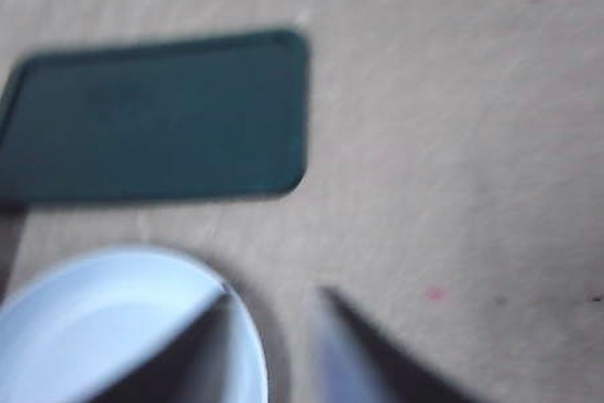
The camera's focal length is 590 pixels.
tool tip to the plate located at <86, 323> along axis ... 239 mm
the plate located at <86, 323> lateral position vs fingertips ... left by 130 mm
